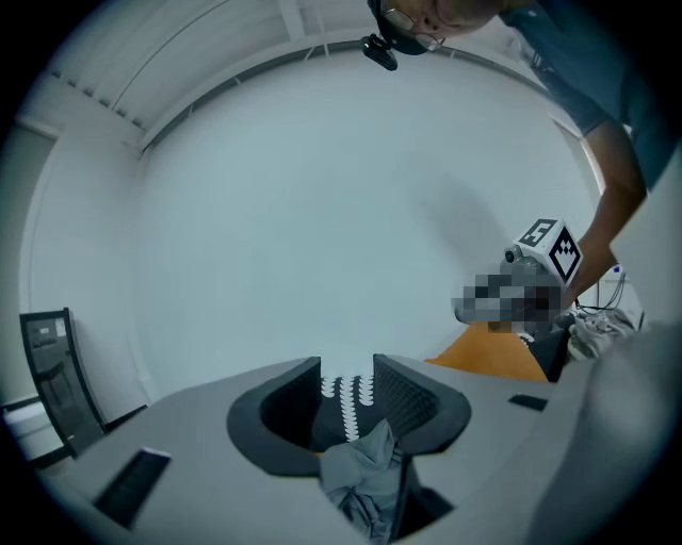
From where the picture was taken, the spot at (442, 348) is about 54.4 centimetres away.
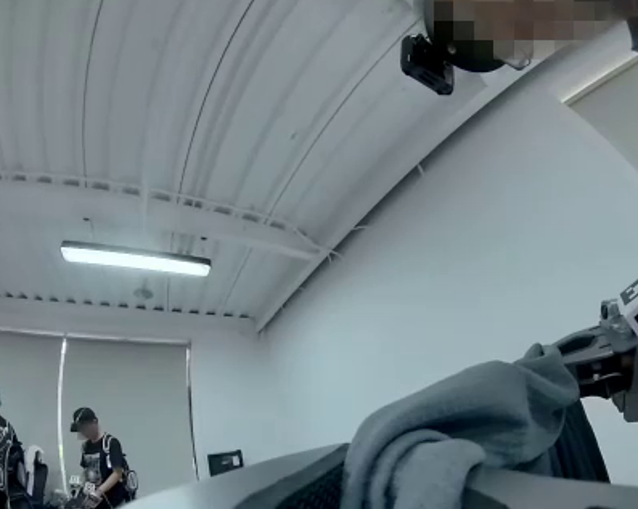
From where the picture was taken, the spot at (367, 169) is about 183.4 centimetres away.
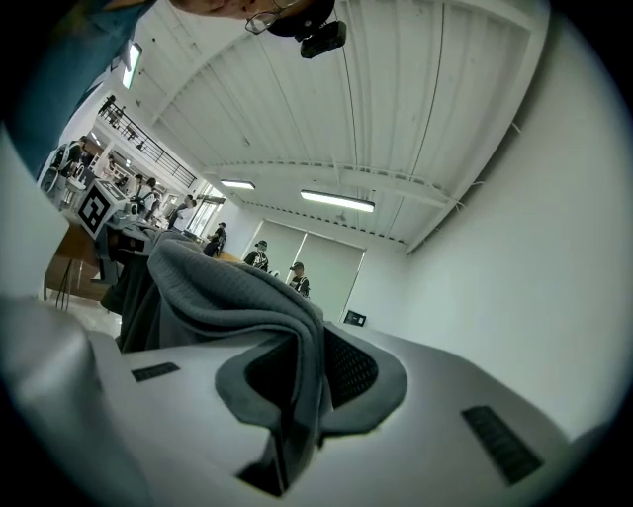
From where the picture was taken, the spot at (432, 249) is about 199.4 centimetres away.
